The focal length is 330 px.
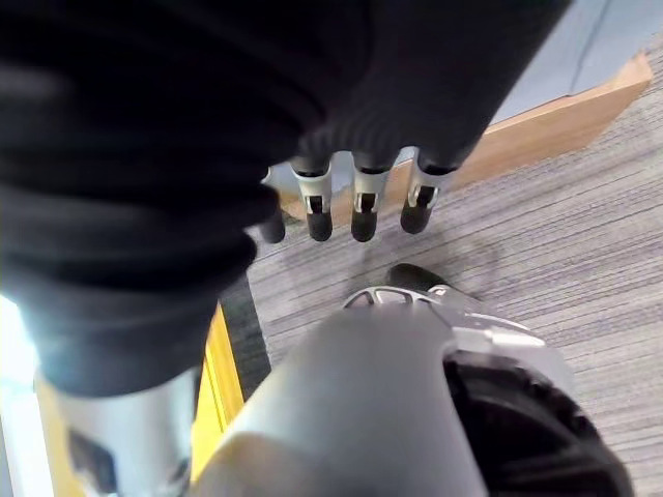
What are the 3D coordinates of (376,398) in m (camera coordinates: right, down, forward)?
(0.019, 0.040, 0.098)

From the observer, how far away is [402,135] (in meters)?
0.104

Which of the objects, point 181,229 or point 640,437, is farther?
point 640,437

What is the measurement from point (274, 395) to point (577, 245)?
0.629m

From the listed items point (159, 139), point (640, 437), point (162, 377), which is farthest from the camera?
point (640, 437)

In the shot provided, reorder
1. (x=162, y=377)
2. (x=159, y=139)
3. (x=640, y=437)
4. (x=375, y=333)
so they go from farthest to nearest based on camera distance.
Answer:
1. (x=640, y=437)
2. (x=375, y=333)
3. (x=162, y=377)
4. (x=159, y=139)

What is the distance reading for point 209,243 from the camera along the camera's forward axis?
0.068 m

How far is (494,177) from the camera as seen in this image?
1.899ft

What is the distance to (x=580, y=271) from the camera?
0.535 m

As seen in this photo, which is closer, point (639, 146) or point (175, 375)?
point (175, 375)

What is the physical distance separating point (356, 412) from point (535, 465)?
6.9 cm

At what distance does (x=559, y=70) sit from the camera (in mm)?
307

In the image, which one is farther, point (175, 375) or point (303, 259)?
point (303, 259)

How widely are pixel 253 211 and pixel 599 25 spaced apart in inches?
13.49

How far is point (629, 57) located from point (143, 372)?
47.1cm

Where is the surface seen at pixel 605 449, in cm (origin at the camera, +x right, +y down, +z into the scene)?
(11.0, 7.0, 12.2)

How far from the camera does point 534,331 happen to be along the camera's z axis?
1.811 feet

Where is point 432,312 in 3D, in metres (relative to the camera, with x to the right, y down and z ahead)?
(0.057, 0.023, 0.157)

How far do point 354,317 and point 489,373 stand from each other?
0.058 meters

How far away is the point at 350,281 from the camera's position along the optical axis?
2.101 feet

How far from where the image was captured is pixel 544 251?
0.555 m

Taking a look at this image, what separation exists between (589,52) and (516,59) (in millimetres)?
319

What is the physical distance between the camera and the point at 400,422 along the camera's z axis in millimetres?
91
